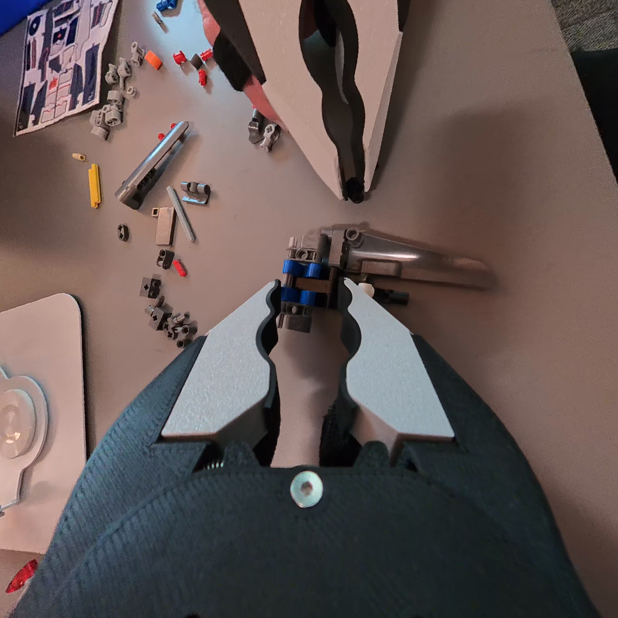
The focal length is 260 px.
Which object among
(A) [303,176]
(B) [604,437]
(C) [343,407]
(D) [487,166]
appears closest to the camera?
(C) [343,407]

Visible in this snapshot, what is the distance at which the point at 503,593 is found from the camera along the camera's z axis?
38 mm

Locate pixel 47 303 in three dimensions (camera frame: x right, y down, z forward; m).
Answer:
(-0.257, -0.006, 0.254)

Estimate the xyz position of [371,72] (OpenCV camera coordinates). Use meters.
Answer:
(0.028, -0.106, 0.116)

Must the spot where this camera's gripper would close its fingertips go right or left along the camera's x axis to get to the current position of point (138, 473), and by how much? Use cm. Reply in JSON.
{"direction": "left", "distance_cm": 3.6}

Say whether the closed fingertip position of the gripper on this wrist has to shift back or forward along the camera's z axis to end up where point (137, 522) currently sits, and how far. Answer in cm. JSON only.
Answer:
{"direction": "back", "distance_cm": 10.7}

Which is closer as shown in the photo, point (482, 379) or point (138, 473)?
point (138, 473)

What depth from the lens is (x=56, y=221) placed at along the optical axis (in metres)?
0.266

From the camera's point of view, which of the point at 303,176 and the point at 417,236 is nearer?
the point at 417,236

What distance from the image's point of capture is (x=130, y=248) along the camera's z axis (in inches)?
9.03

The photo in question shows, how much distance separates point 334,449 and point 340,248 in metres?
0.121

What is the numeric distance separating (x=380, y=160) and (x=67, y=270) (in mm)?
301

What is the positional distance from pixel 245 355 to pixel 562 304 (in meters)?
0.156

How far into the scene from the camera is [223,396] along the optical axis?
2.80 inches

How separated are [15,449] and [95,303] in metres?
0.149

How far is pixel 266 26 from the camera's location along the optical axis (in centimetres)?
10.5

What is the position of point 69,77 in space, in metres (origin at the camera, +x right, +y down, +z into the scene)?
(-0.252, -0.243, 0.272)

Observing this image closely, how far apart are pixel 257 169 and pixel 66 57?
11.26 inches

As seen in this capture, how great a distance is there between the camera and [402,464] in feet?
0.203

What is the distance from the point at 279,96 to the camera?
0.117 metres

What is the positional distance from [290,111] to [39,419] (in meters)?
0.324

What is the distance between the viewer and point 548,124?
0.138 meters

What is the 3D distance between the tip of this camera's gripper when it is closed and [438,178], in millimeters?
99

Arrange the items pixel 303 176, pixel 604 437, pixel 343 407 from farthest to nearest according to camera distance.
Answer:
1. pixel 303 176
2. pixel 604 437
3. pixel 343 407

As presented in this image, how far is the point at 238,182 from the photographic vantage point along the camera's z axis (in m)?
0.199

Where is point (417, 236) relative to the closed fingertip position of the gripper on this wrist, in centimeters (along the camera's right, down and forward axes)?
(6.5, -2.8, 0.3)

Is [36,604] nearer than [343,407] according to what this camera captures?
Yes
